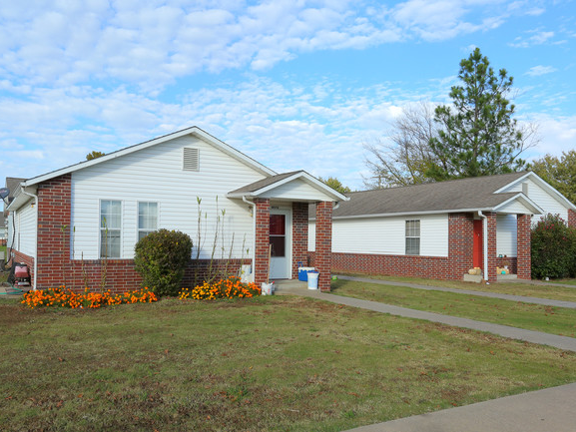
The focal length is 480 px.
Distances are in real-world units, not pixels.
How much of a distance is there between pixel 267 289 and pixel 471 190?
1212 centimetres

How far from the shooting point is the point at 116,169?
13.2 m

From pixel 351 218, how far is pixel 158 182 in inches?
518

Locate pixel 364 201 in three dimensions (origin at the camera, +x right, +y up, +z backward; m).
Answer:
(4.34, 0.84, -27.21)

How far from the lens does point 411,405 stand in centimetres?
507

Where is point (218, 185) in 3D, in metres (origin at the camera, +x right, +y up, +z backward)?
(-2.13, 0.94, -14.72)

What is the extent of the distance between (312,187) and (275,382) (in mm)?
9474

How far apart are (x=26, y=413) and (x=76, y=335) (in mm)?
3686

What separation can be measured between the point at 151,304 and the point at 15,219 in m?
12.3

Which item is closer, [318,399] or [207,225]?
[318,399]

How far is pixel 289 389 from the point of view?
551cm

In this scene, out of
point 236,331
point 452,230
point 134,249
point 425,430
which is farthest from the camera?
point 452,230

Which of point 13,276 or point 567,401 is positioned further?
point 13,276

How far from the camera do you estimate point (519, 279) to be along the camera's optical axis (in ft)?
66.8

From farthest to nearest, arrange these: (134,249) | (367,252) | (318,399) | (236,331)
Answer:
(367,252) > (134,249) > (236,331) > (318,399)

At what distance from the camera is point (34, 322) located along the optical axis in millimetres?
9323

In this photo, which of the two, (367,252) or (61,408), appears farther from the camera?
(367,252)

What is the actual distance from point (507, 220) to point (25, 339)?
19540 mm

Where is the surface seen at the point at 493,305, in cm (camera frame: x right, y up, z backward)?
(544, -238, -1276)

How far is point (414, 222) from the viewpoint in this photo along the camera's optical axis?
21.5m

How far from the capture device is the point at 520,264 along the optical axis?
2062cm

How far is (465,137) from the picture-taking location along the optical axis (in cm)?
3480

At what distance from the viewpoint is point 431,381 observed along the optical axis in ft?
19.4
